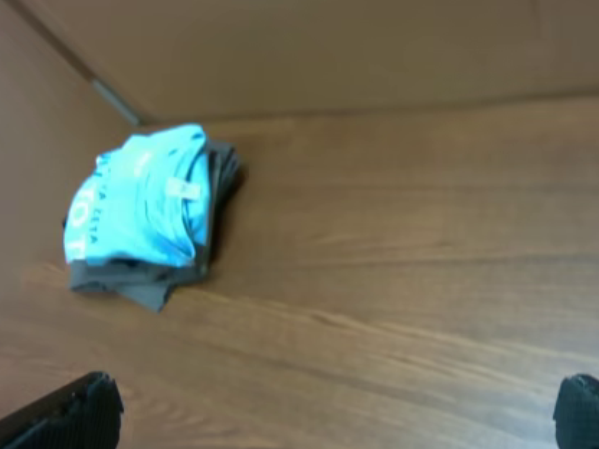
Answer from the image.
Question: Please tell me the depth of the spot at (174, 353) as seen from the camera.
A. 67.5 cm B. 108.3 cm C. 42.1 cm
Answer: A. 67.5 cm

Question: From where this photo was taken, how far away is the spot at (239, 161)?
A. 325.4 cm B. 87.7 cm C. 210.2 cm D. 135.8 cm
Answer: B. 87.7 cm

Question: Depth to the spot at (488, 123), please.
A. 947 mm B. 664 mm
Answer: B. 664 mm

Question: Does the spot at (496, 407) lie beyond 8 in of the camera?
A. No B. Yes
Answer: B. Yes

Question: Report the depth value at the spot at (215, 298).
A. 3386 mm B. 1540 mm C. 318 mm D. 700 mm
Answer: D. 700 mm

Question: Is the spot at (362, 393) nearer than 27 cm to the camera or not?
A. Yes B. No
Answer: B. No

